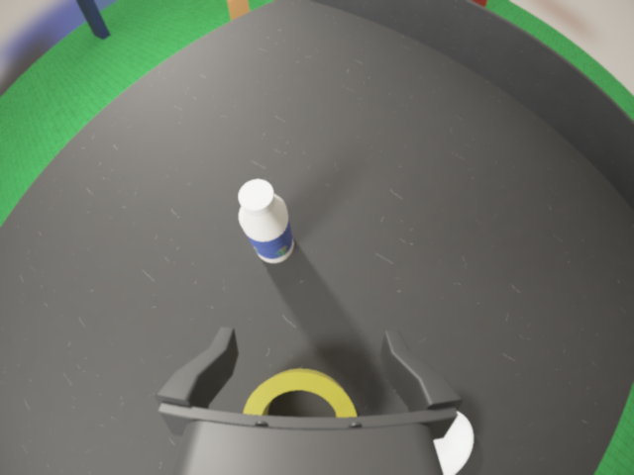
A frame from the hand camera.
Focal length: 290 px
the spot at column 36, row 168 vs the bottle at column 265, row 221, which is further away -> In terms of distance to the camera, between the spot at column 36, row 168 and the bottle at column 265, row 221 the larger belongs to the spot at column 36, row 168.
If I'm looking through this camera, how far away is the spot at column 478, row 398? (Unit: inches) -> Seen from the camera, the spot at column 478, row 398 lies at a depth of 11.2 inches.
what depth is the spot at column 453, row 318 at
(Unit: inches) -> The photo places the spot at column 453, row 318 at a depth of 12.8 inches.
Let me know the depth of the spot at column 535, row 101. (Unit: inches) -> The photo places the spot at column 535, row 101 at a depth of 17.6 inches.
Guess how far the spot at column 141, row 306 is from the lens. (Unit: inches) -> The distance from the camera to the spot at column 141, row 306 is 12.9 inches.
